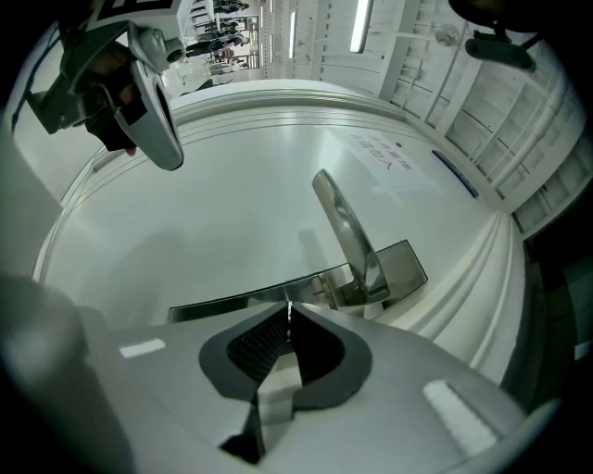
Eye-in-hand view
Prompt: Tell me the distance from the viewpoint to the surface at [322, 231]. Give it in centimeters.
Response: 18.3

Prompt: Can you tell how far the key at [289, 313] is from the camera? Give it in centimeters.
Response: 10.4

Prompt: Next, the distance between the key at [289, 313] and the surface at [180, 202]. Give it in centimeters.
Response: 24.5

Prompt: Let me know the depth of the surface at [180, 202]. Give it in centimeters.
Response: 19.8

